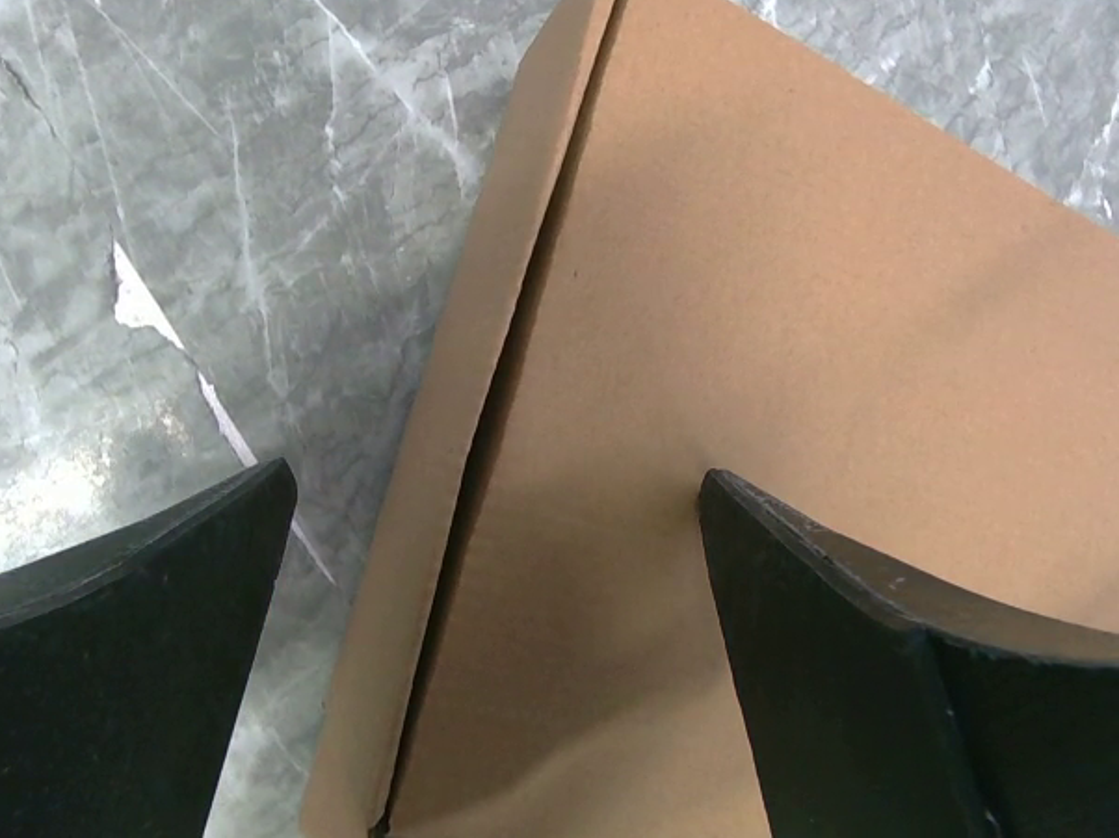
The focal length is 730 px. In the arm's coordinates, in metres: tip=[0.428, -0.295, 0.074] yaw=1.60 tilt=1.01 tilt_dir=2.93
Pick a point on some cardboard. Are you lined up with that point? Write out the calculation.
Cardboard: pixel (737, 266)
Spot straight below the gripper: (492, 483)
Error right in the picture ≈ 0.050 m
Error up in the picture ≈ 0.047 m
Picture right, in the arm's axes = (cos(yaw), sin(yaw)) = (cos(1.60), sin(1.60)) = (-0.029, 1.000)
Picture up, in the arm's axes = (-sin(yaw), cos(yaw)) = (-1.000, -0.029)
Move = error right × picture right + error up × picture up = 0.050 × (-0.029, 1.000) + 0.047 × (-1.000, -0.029) = (-0.048, 0.049) m
Goal = tip + move = (0.428, -0.295) + (-0.048, 0.049) = (0.380, -0.246) m
Length of the move = √((-0.048)² + 0.049²) = 0.069 m
Lined up (within 0.02 m)? 0.069 ≥ 0.02, so no
